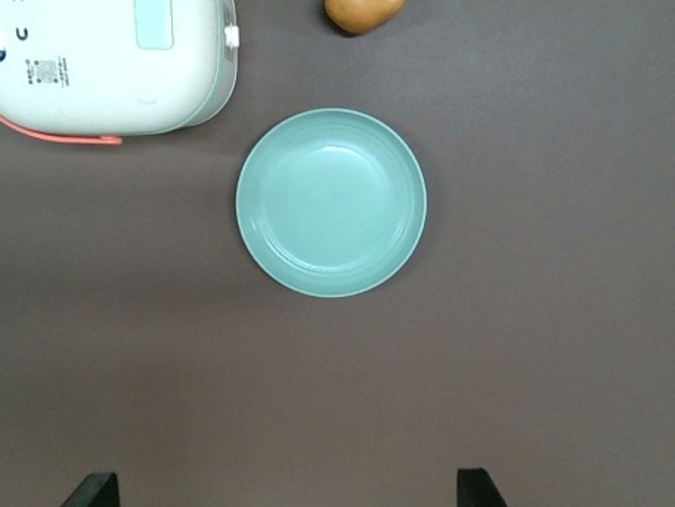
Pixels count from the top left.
How far from the cooker at pixel column 80, row 31 is the point at column 403, row 210, in metres? Leave out the unit.

0.345

What depth does the camera see the panel at pixel column 152, row 12 at, in metres? Leave out the unit.

0.396

How far away does the cooker at pixel column 80, row 31 sit from the point where this was shot, in metres? Leave out the unit.

0.397

How far from the camera would you say the point at column 417, row 204 is, in metres? Leave out the unit.

0.600

Which of the two, the point at column 403, row 210 or the point at column 191, row 120, is further from the camera?

point at column 403, row 210

What's the range from the camera to the point at column 501, row 410, in metres? Leave out the unit.

0.672

